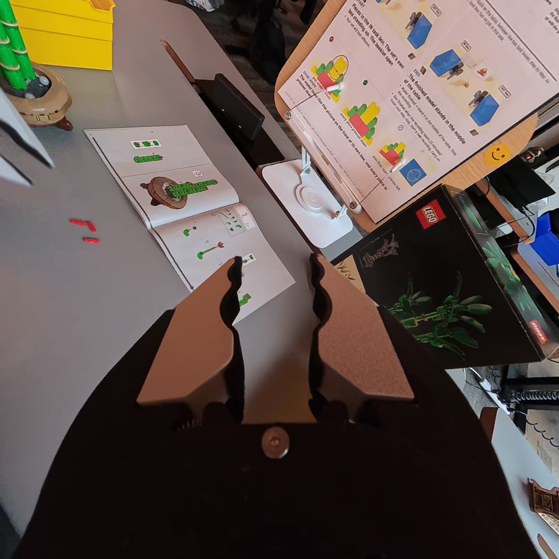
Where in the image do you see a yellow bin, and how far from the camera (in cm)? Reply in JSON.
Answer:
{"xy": [66, 33], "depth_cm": 36.3}

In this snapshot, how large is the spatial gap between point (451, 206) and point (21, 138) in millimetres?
419

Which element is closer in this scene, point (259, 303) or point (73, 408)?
point (73, 408)

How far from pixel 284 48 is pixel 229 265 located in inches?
107.75

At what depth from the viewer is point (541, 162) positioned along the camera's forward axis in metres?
2.89

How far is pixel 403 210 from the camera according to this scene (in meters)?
0.29

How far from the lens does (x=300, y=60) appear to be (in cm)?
38.6

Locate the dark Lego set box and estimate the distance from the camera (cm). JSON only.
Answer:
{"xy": [447, 287], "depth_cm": 25.8}

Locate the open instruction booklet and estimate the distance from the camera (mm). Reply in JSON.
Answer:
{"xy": [187, 205], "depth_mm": 393}

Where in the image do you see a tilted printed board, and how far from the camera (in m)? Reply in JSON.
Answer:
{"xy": [423, 84], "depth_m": 0.315}

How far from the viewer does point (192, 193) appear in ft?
1.34

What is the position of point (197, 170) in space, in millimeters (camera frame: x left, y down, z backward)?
(155, -204, -441)

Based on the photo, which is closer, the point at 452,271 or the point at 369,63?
the point at 452,271

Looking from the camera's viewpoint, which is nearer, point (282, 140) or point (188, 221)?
point (188, 221)

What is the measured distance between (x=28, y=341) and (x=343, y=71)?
542 millimetres

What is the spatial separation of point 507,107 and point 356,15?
9.45 inches

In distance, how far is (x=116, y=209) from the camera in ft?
1.14

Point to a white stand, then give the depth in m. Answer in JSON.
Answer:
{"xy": [308, 196], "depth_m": 0.547}

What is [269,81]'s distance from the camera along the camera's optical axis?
2.05 metres

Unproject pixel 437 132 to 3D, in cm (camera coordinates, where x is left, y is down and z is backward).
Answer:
(-21.6, -20.1, -32.1)

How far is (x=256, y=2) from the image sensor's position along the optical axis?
2.19m

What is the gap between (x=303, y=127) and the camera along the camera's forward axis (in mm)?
397

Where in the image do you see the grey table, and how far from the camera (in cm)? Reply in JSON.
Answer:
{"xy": [75, 317], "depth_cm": 27.8}
